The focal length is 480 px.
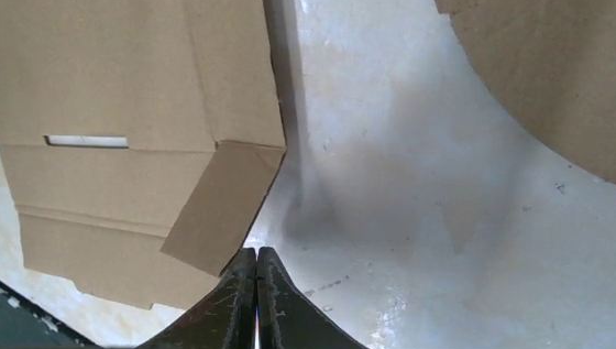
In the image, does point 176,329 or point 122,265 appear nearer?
point 176,329

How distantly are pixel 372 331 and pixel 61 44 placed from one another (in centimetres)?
14.7

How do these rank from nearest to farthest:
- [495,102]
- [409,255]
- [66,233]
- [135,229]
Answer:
[495,102] < [409,255] < [135,229] < [66,233]

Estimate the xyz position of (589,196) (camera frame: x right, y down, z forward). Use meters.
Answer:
(0.062, 0.005, 0.109)

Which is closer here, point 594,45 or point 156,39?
point 594,45

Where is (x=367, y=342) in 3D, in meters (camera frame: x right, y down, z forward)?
(0.019, 0.054, 0.152)

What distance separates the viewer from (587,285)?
11.5 cm

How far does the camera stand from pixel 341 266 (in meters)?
0.15

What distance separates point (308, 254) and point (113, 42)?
95mm

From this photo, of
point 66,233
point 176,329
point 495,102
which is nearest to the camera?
point 176,329

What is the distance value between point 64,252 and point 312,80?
15.1cm

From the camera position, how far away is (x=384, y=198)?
0.13 metres

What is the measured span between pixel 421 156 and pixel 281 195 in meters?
0.05

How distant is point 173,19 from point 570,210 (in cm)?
11.7

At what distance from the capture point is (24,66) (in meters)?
0.18

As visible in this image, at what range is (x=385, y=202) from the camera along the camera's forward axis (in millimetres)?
132

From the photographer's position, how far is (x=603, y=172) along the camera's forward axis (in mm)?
101

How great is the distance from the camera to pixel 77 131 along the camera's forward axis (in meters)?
0.18

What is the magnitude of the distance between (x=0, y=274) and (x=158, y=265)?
14.7 centimetres

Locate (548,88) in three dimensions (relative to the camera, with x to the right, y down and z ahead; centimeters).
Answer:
(4.9, -1.8, 10.2)

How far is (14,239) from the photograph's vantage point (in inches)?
9.38

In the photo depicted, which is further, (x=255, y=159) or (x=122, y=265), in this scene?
(x=122, y=265)

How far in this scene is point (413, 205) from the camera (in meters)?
0.13
